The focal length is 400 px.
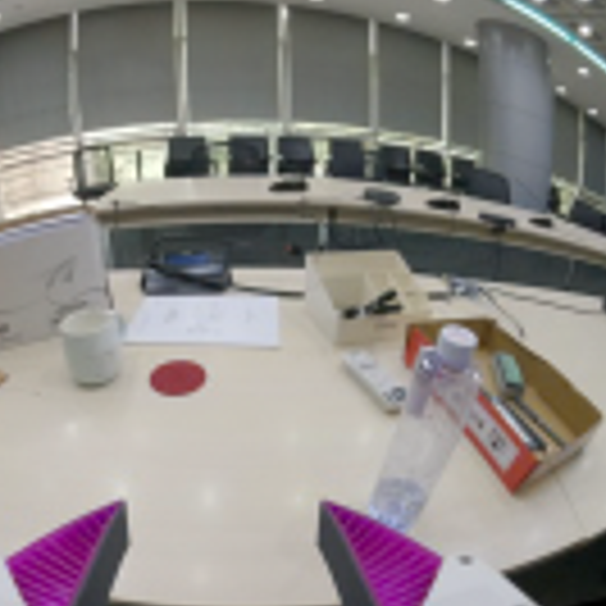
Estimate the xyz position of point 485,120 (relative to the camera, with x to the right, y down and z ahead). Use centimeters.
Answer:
(238.2, -232.4, 418.9)

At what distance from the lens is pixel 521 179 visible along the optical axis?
3987mm

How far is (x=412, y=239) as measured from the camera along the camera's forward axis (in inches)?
140.34

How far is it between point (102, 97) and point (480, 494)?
553.5 centimetres

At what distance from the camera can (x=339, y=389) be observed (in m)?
0.612

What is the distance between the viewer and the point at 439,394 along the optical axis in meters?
0.309

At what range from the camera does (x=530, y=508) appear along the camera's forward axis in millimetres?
407

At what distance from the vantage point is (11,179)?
13.747 feet

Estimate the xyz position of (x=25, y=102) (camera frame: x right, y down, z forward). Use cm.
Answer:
(-342.9, -287.4, 380.3)

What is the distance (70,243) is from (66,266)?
0.045m

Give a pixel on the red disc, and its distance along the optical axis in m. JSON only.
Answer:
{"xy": [179, 380], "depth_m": 0.592}

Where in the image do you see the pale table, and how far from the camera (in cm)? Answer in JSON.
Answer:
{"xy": [216, 467], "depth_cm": 44.3}

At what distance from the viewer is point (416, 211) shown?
2.075 meters

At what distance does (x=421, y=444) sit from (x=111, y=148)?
17.352ft

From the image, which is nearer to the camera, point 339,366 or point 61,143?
point 339,366

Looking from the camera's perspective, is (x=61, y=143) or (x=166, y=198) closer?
(x=166, y=198)

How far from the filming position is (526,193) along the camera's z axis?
4010 mm

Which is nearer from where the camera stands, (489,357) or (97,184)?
(489,357)

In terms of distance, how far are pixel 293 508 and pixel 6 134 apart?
5.804m
